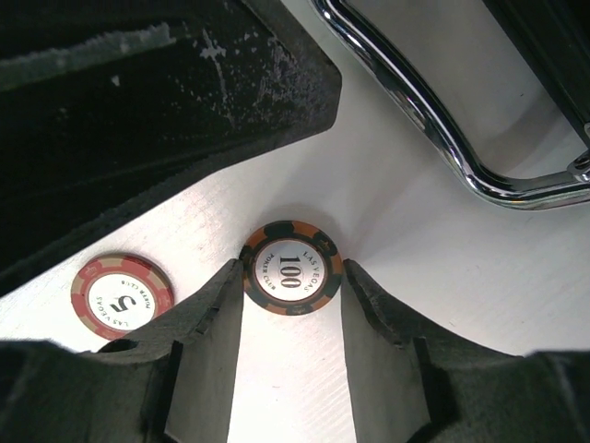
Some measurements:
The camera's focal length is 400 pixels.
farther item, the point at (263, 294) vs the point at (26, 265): The point at (263, 294).
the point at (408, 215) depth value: 5.8 in.
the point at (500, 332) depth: 6.6 in.
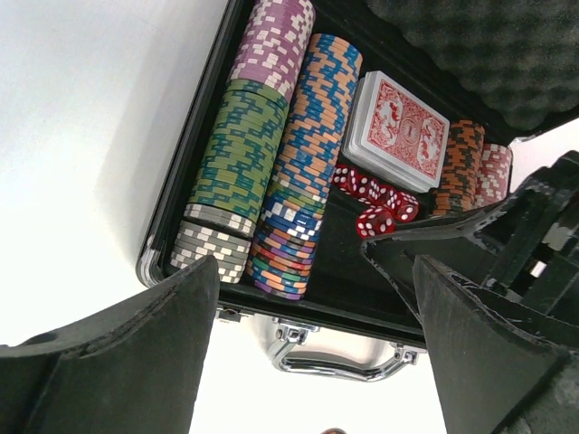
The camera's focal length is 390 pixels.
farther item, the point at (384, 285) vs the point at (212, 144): The point at (384, 285).
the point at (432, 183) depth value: 12.3 in.
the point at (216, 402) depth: 9.6 in.
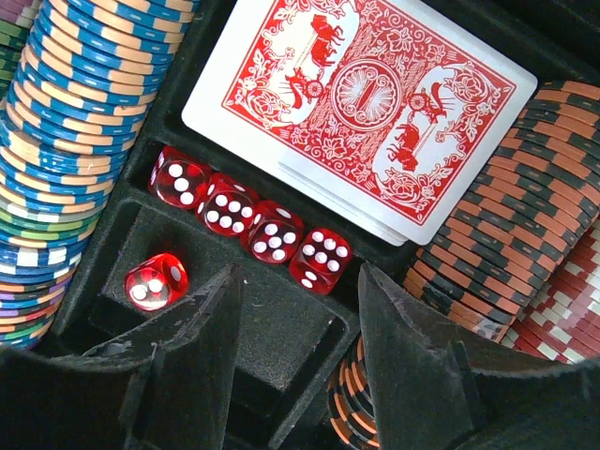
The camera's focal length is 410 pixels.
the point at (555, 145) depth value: 4.5 in.
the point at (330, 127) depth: 5.1 in.
